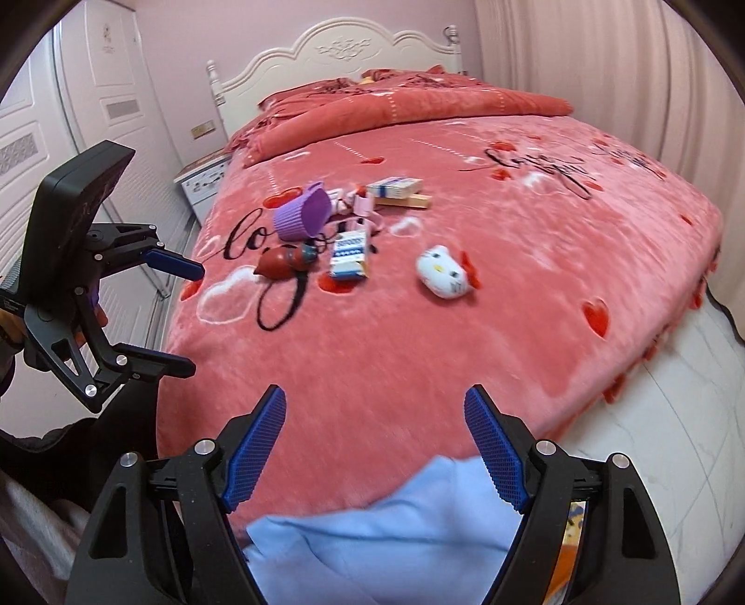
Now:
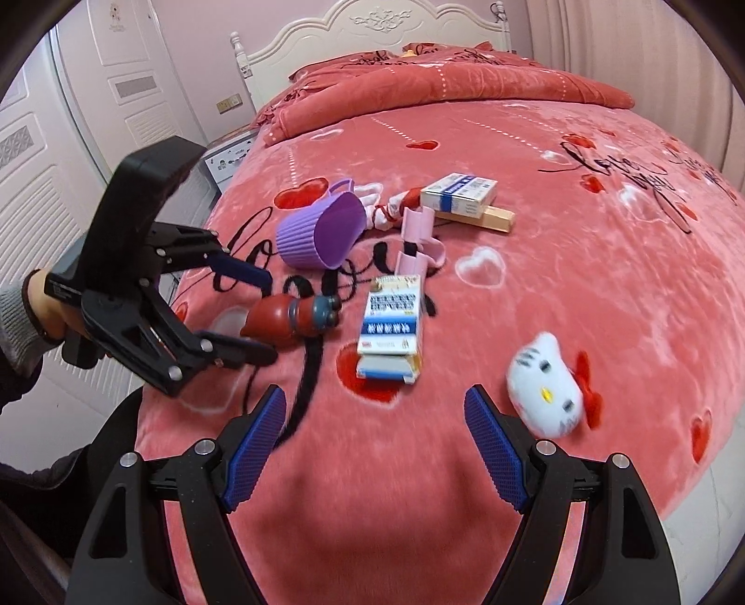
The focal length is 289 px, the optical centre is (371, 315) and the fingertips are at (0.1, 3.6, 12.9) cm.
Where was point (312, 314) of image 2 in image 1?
[302, 254]
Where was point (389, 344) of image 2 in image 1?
[348, 259]
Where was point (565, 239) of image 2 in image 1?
[467, 208]
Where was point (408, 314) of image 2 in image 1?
[359, 245]
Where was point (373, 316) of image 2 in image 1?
[339, 249]
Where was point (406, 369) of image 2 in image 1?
[358, 268]
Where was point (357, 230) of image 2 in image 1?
[327, 214]
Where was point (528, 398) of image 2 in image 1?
[427, 271]
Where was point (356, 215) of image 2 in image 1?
[326, 205]
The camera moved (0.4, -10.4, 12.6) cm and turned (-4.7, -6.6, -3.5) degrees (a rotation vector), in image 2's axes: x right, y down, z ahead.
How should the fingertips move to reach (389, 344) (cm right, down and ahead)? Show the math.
Same point in image 1: (348, 259)
Lens distortion: small
With the camera's turn undone = (348, 259) rotated by (4.7, 6.6, 3.5) degrees = (385, 234)
Shift in y = 234 − 344 = -110 px
Pixels from centre = 234 − 315 = -81 px
Depth = (focal length × move down − pixels from centre × move ahead) ÷ shift = (289 × (-10.4) − (-81) × 12.6) ÷ (-110) = (-3005.6 − (-1020.6)) ÷ (-110) = -1985 ÷ (-110) = 18.0 cm
Right of the camera = (x − centre x) × depth ÷ focal length = (389 − 371) × 18.0 ÷ 289 = 1.1 cm
Down from the camera = (y − centre y) × depth ÷ focal length = (344 − 315) × 18.0 ÷ 289 = 1.8 cm
From the fingertips = (right, down, depth) − fingertips = (1.1, 1.8, 18.0) − (0.1, 3.6, 12.9) = (1.0, -1.8, 5.1) cm
Between the fingers? no
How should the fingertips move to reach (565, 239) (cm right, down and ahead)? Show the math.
Same point in image 1: (467, 208)
Lens distortion: significant, but it mostly cancels in the depth
With the camera's turn undone = (467, 208) rotated by (4.7, 6.6, 3.5) degrees = (518, 182)
Shift in y = 182 − 239 = -57 px
Pixels from centre = 182 − 315 = -133 px
Depth = (focal length × move down − pixels from centre × move ahead) ÷ shift = (289 × (-10.4) − (-133) × 12.6) ÷ (-57) = (-3005.6 − (-1675.8)) ÷ (-57) = -1329.8 ÷ (-57) = 23.3 cm
Right of the camera ≈ 19.5 cm
Down from the camera ≈ -7.6 cm
From the fingertips = (right, down, depth) − fingertips = (19.5, -7.6, 23.3) − (0.1, 3.6, 12.9) = (19.4, -11.2, 10.4) cm
Between the fingers? no
